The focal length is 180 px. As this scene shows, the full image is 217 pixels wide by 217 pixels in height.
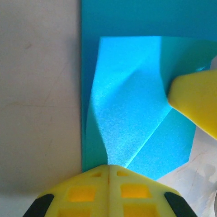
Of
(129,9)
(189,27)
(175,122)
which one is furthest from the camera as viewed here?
(175,122)

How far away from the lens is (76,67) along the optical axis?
0.07 meters

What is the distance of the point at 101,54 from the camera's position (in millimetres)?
69

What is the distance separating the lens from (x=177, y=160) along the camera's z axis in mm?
135

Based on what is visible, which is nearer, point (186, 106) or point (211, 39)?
point (186, 106)

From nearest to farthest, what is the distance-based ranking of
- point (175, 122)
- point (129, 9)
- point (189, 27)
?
point (129, 9), point (189, 27), point (175, 122)

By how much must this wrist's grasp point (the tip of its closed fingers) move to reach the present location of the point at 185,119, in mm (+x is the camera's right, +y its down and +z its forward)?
(53, -27, 29)

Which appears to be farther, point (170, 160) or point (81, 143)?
point (170, 160)

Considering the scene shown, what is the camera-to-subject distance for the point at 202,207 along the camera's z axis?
0.21 meters

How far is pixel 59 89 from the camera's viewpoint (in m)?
0.07

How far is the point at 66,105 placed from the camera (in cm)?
6.8

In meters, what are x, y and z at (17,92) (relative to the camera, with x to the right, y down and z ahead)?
(-0.029, -0.005, 0.057)

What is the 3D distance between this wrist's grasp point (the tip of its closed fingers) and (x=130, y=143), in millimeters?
20

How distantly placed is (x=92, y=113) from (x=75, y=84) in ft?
0.05

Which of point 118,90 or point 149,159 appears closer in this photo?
point 118,90

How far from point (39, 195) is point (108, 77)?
0.05 m

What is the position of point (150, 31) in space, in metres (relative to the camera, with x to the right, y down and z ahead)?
(0.019, -0.035, 0.080)

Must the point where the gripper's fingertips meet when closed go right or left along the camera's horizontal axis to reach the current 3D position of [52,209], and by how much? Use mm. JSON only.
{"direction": "left", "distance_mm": 18}

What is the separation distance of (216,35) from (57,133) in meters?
0.11

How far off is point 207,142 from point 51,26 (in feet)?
0.52

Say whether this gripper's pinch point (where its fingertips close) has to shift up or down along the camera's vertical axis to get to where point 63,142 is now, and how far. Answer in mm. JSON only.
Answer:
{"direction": "up", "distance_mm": 21}

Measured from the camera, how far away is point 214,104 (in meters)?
0.07

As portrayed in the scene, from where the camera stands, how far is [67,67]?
6.4 centimetres

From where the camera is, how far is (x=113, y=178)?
0.07m

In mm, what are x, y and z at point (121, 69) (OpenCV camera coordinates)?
(5, -17, 76)

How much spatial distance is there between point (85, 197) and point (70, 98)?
0.131ft

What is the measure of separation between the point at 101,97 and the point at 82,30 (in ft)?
0.09
